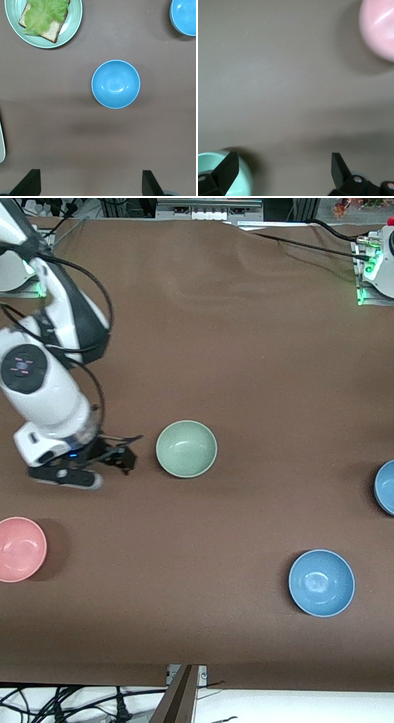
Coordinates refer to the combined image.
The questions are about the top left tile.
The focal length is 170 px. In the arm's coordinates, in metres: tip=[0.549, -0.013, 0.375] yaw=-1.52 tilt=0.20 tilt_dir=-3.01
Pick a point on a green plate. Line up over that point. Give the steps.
Green plate: at (73, 26)
Spot straight below the gripper: (97, 97)
Gap right in the picture: about -0.063 m
Gap up in the picture: about 0.190 m
Picture right, in the arm's axes = (cos(yaw), sin(yaw)) = (cos(-1.52), sin(-1.52)) = (0.051, -0.999)
Picture up, in the arm's axes = (-sin(yaw), cos(yaw)) = (0.999, 0.051)
Move = gap right * picture right + gap up * picture up = -0.063 * (0.051, -0.999) + 0.190 * (0.999, 0.051) = (0.187, 0.073) m
Goal = tip + move = (0.549, -0.013) + (0.187, 0.073) = (0.736, 0.060) m
Distance to move = sqrt(0.187^2 + 0.073^2) = 0.201 m
Lined up already (within 0.02 m)? 0.201 >= 0.02, so no
